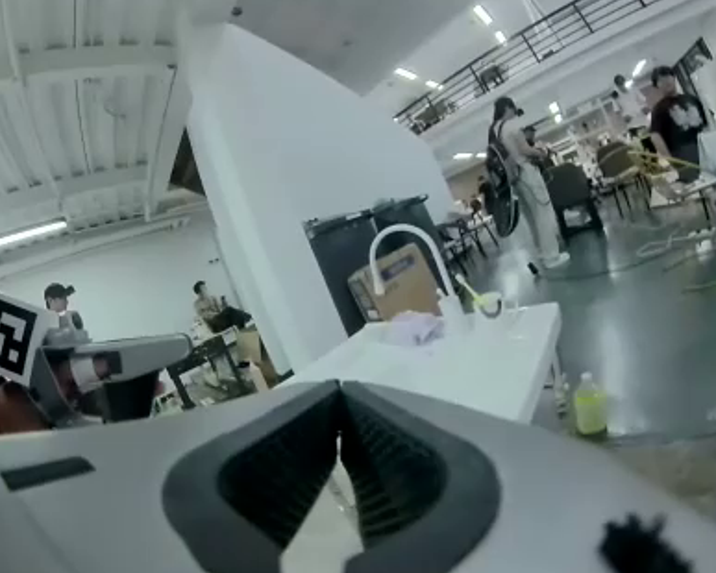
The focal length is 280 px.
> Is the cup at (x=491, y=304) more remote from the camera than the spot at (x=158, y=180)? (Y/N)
N
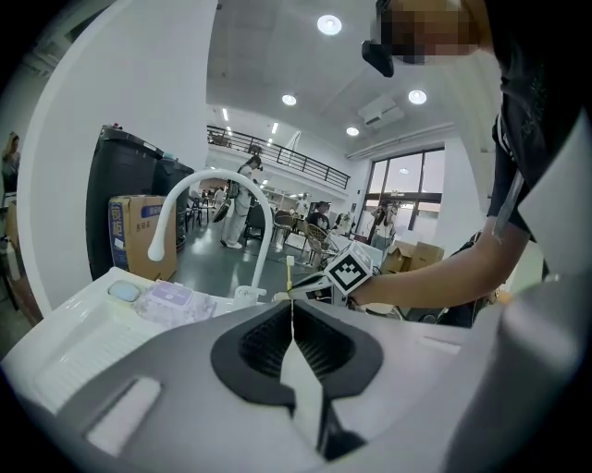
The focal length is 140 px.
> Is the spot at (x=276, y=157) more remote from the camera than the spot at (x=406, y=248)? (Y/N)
Y
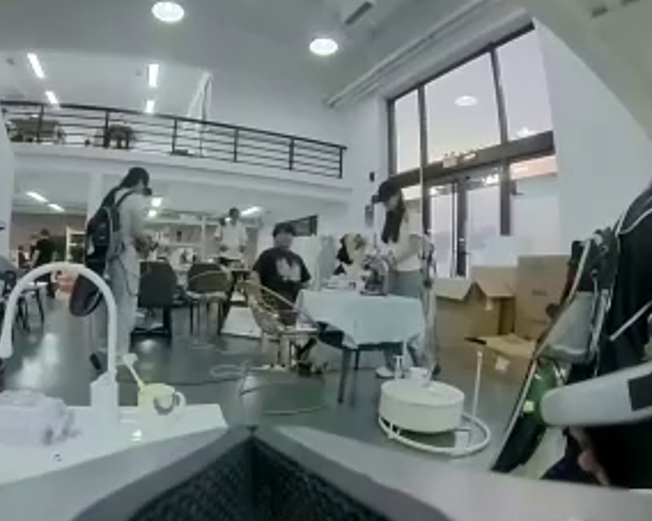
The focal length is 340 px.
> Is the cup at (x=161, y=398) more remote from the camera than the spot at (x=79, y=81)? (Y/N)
N
